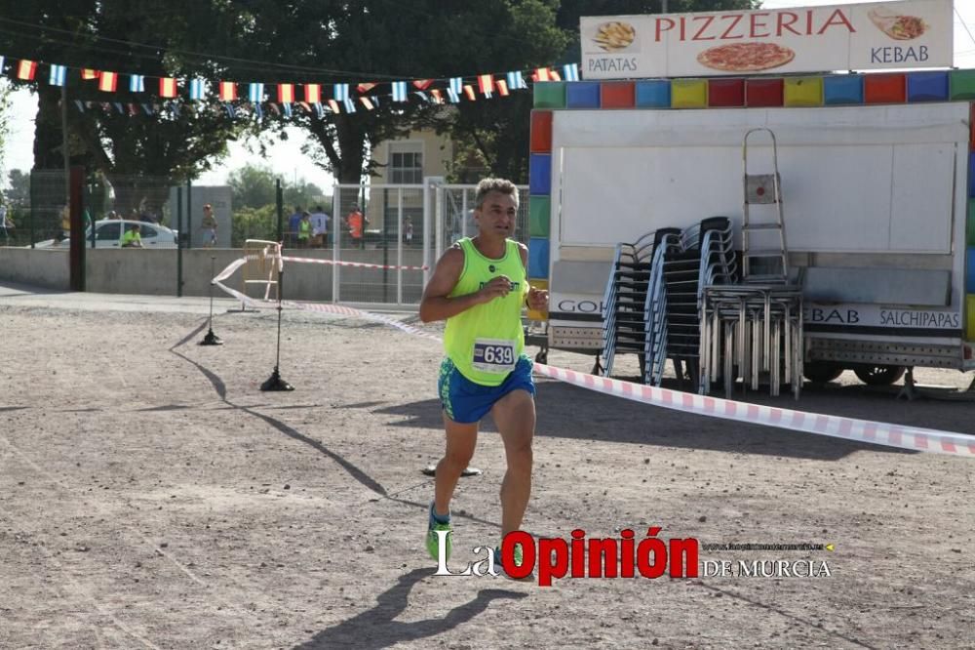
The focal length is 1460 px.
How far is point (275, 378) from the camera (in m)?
13.70
